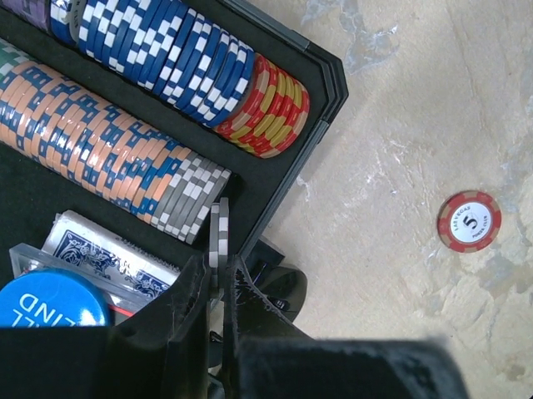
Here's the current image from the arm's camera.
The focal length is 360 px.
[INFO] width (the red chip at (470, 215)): 4.1 centimeters
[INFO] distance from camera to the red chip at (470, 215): 22.2 centimeters
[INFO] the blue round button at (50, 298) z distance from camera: 14.9 centimeters
